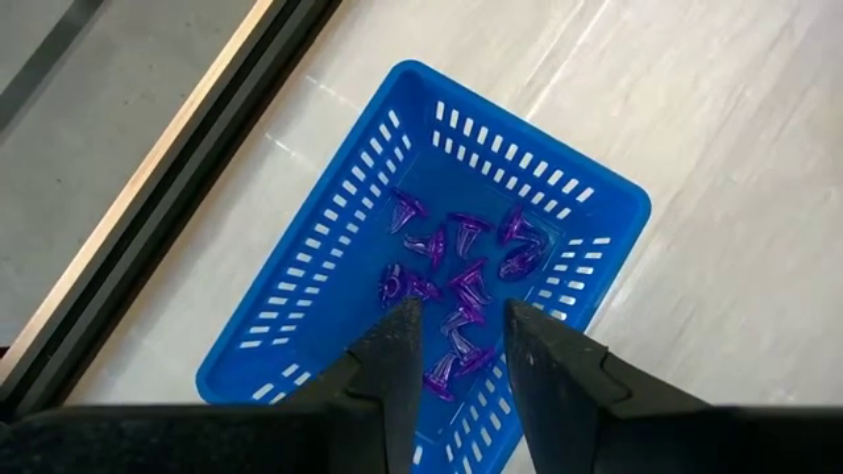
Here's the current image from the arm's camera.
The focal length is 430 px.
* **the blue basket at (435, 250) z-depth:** 8 inches.
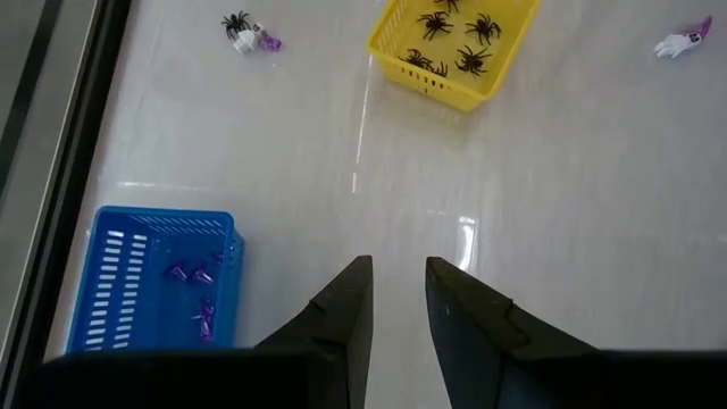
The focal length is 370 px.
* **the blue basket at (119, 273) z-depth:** 12 inches.
